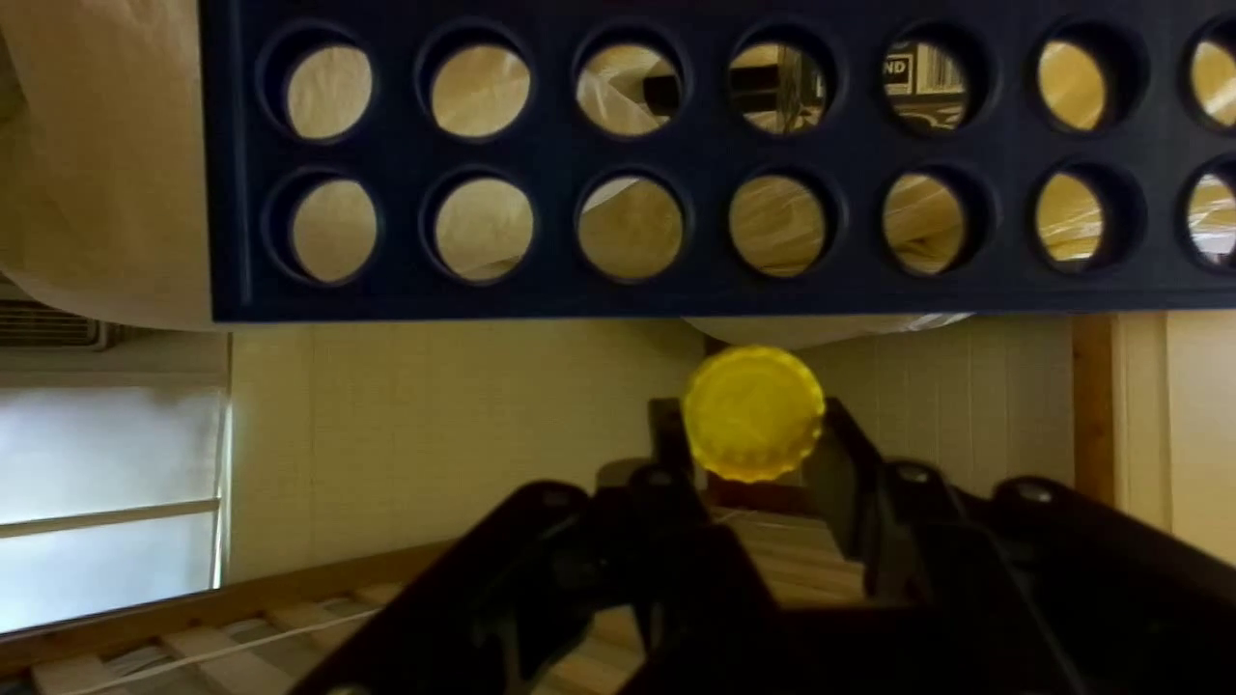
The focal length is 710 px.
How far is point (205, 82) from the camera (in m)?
0.154
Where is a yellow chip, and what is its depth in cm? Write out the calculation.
Location: (753, 403)
Edges: (684, 414), (823, 414)
Size in pixels = 823 − 684 = 139 px
Actual size ≈ 3.1 cm
Depth = focal length × actual size ÷ size in pixels = 710 × 3.1 ÷ 139 = 15.8 cm
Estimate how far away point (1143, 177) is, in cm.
15.9
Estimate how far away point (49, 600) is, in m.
1.012
